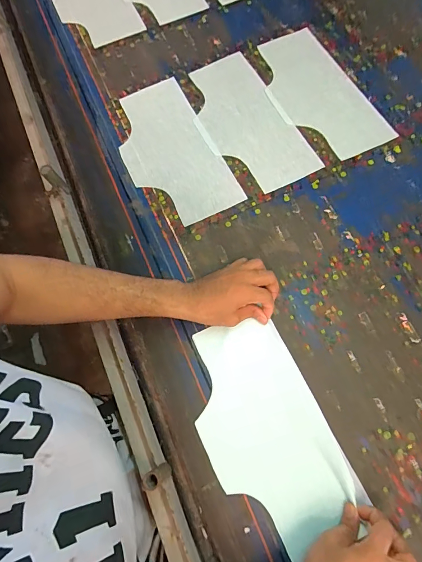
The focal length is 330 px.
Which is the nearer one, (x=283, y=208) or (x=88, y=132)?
(x=283, y=208)

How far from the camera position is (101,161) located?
2.096ft

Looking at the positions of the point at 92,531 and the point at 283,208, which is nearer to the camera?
the point at 92,531

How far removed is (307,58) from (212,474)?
0.79 meters

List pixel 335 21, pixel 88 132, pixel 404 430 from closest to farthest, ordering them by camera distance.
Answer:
pixel 404 430
pixel 88 132
pixel 335 21

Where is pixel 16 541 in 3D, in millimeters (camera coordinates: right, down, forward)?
(-137, 184, 236)

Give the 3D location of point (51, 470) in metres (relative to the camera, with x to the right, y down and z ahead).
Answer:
(-0.139, 0.165, 0.291)

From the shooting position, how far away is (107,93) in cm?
67.8

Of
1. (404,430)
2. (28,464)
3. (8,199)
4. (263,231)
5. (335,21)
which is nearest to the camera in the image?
(28,464)

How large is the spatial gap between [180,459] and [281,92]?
686 mm

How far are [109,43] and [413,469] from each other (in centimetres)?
95.6

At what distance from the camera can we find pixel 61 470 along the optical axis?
11.90 inches

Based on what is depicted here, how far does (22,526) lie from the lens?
247mm

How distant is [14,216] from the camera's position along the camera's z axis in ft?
5.90

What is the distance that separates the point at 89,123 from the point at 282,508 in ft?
2.43

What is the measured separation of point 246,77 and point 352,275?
1.516 ft

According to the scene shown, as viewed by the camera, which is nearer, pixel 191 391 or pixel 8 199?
pixel 191 391

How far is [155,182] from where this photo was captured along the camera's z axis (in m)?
0.61

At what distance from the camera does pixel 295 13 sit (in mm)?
745

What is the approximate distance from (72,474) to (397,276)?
51.4cm

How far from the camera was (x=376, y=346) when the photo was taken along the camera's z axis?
49.7 cm

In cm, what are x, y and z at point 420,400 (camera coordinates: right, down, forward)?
(29.5, 16.9, 47.1)

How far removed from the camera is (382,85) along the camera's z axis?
66.9 centimetres
